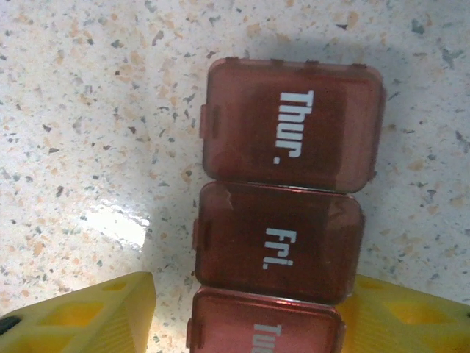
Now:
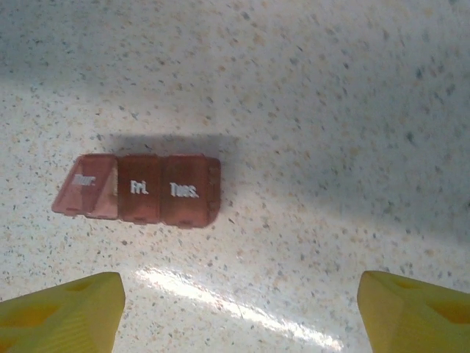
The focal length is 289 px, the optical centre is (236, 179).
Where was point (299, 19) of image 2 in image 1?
out of view
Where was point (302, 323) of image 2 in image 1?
out of view
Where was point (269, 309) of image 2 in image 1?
out of view
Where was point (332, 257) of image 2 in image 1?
out of view
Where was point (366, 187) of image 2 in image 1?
out of view
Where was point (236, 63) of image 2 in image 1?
out of view
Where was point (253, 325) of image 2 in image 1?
out of view
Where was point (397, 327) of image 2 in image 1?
on the gripper
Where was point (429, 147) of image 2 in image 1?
out of view
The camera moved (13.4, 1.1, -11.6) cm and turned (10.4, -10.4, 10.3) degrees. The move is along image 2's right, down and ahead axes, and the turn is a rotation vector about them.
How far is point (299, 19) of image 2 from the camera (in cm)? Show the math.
In image 1: out of view, so can't triangulate
Depth by eye ~ 15.7 cm
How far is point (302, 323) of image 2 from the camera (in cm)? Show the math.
In image 1: out of view, so can't triangulate
Depth by eye ~ 16.0 cm
